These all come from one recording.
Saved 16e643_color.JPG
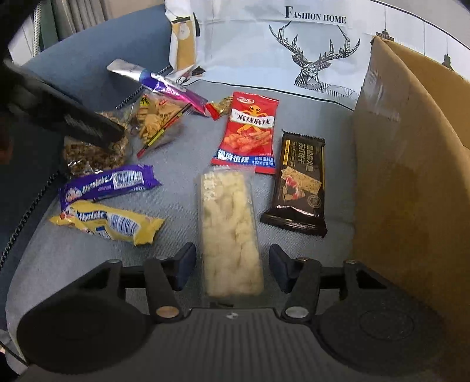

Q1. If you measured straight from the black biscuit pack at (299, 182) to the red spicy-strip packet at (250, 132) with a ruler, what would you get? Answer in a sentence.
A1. Measured point to point, the black biscuit pack at (299, 182) and the red spicy-strip packet at (250, 132) are 9.1 cm apart.

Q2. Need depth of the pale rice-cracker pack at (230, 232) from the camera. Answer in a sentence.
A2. The pale rice-cracker pack at (230, 232) has a depth from the camera of 14.5 cm.

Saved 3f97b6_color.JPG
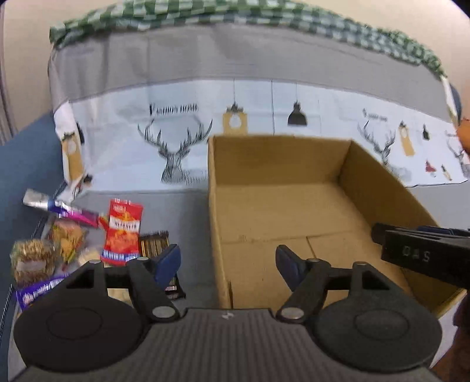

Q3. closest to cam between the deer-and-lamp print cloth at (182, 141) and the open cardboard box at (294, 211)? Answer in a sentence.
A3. Of the deer-and-lamp print cloth at (182, 141) and the open cardboard box at (294, 211), the lower depth value goes to the open cardboard box.

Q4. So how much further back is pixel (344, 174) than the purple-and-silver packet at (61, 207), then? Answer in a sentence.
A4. In this image, pixel (344, 174) is behind the purple-and-silver packet at (61, 207) by roughly 11.4 cm.

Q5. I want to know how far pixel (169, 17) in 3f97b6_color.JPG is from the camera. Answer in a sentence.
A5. Pixel (169, 17) in 3f97b6_color.JPG lies at roughly 39.9 cm from the camera.

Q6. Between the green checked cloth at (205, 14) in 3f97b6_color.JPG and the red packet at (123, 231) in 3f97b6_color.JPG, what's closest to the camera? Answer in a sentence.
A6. Comparing the green checked cloth at (205, 14) in 3f97b6_color.JPG and the red packet at (123, 231) in 3f97b6_color.JPG, the smaller distance from the camera belongs to the red packet.

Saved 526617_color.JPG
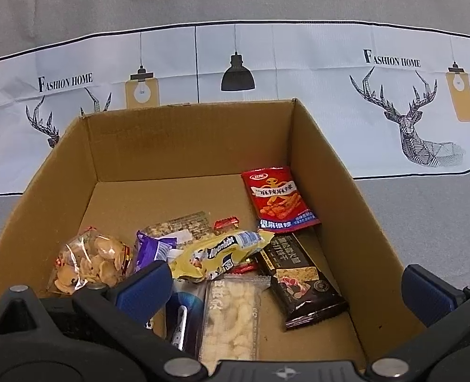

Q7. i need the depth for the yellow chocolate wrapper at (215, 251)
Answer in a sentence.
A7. The depth at the yellow chocolate wrapper at (215, 251) is 29.2 cm.

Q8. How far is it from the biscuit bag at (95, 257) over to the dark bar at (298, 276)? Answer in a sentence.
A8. The segment joining the biscuit bag at (95, 257) and the dark bar at (298, 276) has a length of 18.4 cm.

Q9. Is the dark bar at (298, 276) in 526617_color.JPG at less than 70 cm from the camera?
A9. Yes.

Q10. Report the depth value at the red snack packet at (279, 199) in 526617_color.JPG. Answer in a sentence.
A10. Along the camera's viewing axis, the red snack packet at (279, 199) in 526617_color.JPG is 40.9 cm out.

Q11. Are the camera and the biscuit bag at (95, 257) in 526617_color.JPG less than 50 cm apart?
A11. Yes.

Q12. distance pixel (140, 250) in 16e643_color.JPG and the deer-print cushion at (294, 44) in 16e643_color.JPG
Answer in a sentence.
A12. Measured in 3D, the distance from pixel (140, 250) in 16e643_color.JPG to the deer-print cushion at (294, 44) in 16e643_color.JPG is 45.9 cm.

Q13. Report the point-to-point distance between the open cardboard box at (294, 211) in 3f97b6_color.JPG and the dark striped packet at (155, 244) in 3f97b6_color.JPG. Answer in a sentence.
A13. Going straight from the open cardboard box at (294, 211) in 3f97b6_color.JPG to the dark striped packet at (155, 244) in 3f97b6_color.JPG covers 23.6 cm.

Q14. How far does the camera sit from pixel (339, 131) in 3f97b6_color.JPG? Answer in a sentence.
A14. From where the picture was taken, pixel (339, 131) in 3f97b6_color.JPG is about 55.5 cm away.

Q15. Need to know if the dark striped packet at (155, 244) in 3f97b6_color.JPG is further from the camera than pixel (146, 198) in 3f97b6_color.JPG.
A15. No.

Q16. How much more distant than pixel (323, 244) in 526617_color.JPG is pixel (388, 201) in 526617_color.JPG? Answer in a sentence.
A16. With pixel (323, 244) in 526617_color.JPG set to zero depth, pixel (388, 201) in 526617_color.JPG sits at 12.0 cm.

